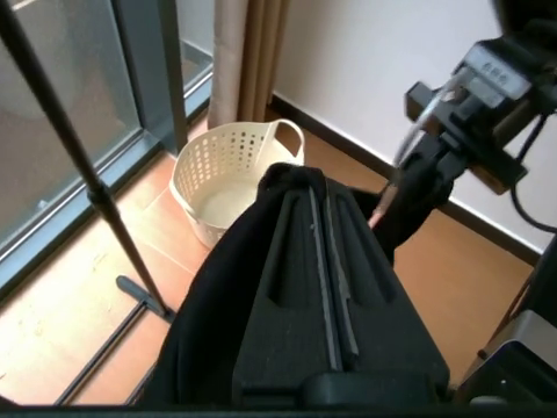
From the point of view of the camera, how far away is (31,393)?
1.141 metres

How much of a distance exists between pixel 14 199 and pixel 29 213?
0.114 m

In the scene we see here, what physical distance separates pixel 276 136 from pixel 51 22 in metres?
0.722

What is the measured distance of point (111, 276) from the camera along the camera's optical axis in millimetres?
1335

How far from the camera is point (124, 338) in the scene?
124.6 centimetres

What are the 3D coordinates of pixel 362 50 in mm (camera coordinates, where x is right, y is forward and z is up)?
(312, 1373, 584)

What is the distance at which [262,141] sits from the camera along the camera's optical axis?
1356 millimetres

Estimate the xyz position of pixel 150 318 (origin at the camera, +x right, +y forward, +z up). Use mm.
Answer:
(-434, 1285, -373)

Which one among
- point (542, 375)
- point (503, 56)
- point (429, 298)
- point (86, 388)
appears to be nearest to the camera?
point (503, 56)

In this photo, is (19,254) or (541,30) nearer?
(541,30)

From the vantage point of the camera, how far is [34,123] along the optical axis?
1.032 m

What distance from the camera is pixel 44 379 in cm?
116.3

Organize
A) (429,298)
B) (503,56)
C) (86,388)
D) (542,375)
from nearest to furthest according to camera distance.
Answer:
(503,56) → (542,375) → (86,388) → (429,298)

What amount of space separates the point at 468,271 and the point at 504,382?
3.875 feet

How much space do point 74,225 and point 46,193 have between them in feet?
0.493

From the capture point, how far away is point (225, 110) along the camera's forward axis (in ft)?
4.675

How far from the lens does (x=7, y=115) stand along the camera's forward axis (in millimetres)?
942

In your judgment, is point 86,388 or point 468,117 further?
point 86,388

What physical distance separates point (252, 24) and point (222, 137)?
378 millimetres

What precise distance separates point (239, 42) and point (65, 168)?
71.0cm

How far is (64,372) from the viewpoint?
46.38 inches

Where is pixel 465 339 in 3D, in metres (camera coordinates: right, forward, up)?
(0.709, 1.387, -0.493)

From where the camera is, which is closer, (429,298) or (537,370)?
(537,370)
